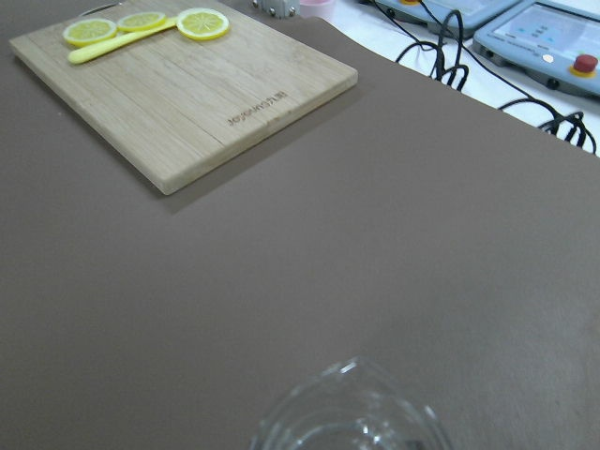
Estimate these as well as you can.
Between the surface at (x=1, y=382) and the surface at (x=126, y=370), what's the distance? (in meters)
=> Approximately 0.074 m
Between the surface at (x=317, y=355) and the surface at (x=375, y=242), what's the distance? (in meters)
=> Approximately 0.101 m
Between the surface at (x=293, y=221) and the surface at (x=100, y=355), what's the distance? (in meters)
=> Approximately 0.162 m
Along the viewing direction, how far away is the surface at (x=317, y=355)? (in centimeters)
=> Approximately 26.9 cm
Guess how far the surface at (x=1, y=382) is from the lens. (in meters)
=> Approximately 0.258 m
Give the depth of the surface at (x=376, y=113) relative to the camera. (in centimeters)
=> Approximately 43.2 cm
